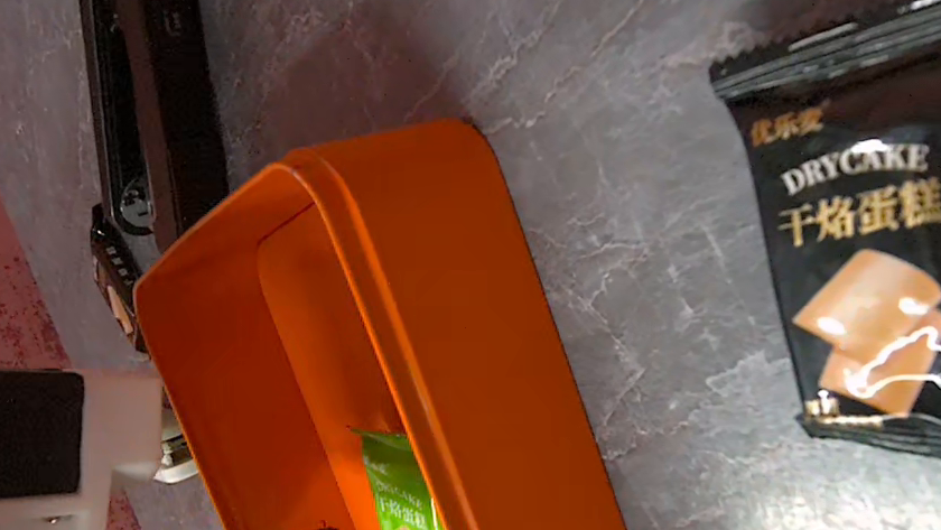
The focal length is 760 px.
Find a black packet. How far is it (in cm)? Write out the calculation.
Location: (862, 109)
Endpoints: (863, 19), (910, 452)
Size in pixels = √((910 − 863)² + (452 − 19)²) = 436 px
Real size ≈ 8.0 cm
Depth = focal length × real size ÷ size in pixels = 760 × 8.0 ÷ 436 = 13.9 cm
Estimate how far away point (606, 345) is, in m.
0.223
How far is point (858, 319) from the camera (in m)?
0.151
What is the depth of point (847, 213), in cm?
14.5
